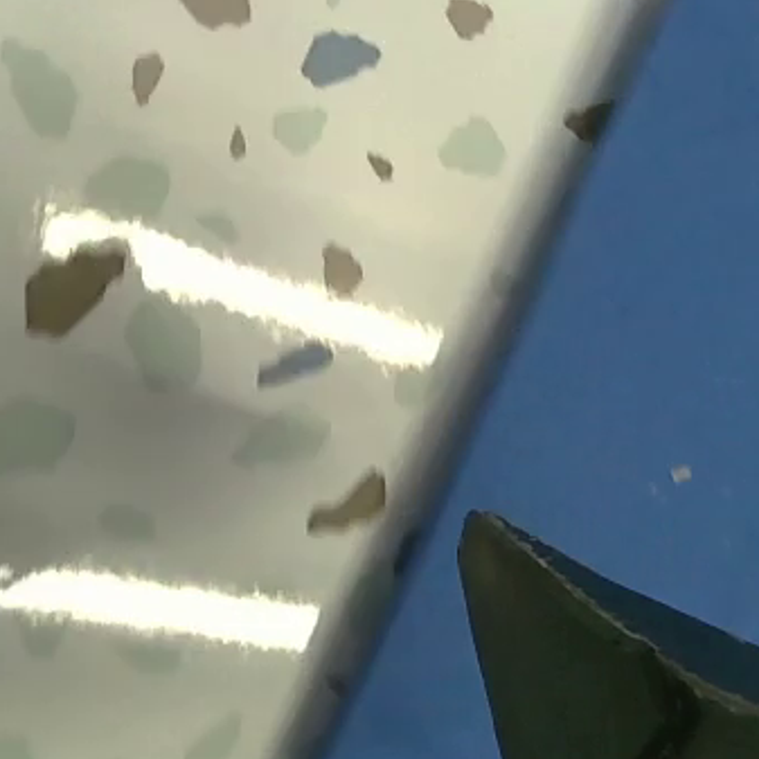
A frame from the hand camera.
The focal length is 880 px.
The cloth at (724, 408) lies to the gripper's right.
